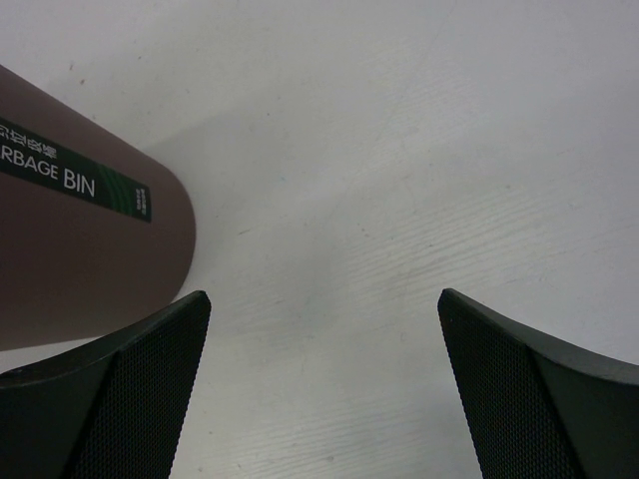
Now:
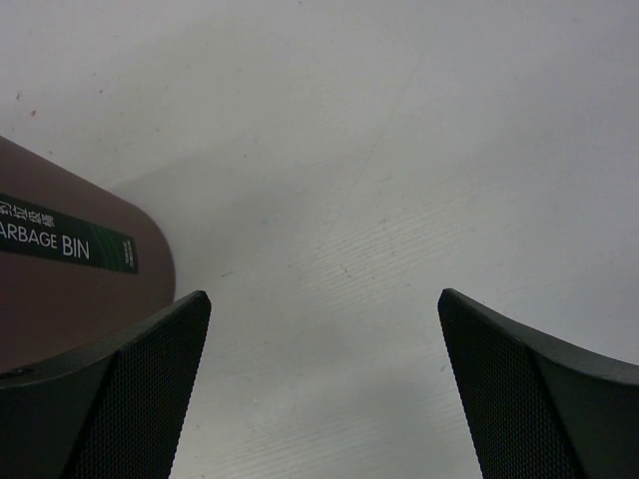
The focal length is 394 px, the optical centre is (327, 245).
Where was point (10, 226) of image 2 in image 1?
[5, 147]
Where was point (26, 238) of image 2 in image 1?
[22, 162]
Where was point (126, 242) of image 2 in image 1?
[139, 190]
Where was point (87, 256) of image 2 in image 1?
[92, 194]
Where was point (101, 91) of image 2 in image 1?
[139, 57]
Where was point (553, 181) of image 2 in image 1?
[609, 129]
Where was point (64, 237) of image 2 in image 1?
[67, 170]
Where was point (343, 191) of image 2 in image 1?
[365, 146]
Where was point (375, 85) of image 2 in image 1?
[404, 33]
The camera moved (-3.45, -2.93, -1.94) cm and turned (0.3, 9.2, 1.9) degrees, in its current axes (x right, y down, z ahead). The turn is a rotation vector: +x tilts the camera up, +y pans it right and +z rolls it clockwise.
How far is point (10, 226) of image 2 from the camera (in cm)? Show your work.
In image 1: (5, 147)
Lens distortion: small
Corrected for the turn = (5, 147) rotated by (-0.3, -9.2, -1.9) degrees = (-121, 147)
Shift in x = -121 − 10 = -131 px
Pixels from centre = -121 − 327 = -448 px
Depth = (focal length × move right − pixels from centre × move ahead) / shift = (394 × (-3.45) − (-448) × (-1.94)) / (-131) = (-1359.3 − 869.12) / (-131) = -2228.42 / (-131) = 17.0 cm
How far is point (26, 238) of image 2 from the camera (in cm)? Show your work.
In image 1: (22, 162)
Lens distortion: small
Corrected for the turn = (22, 162) rotated by (-0.3, -9.2, -1.9) degrees = (-97, 164)
Shift in x = -97 − 26 = -123 px
Pixels from centre = -97 − 327 = -424 px
Depth = (focal length × move right − pixels from centre × move ahead) / shift = (394 × (-3.45) − (-424) × (-1.94)) / (-123) = (-1359.3 − 822.56) / (-123) = -2181.86 / (-123) = 17.7 cm
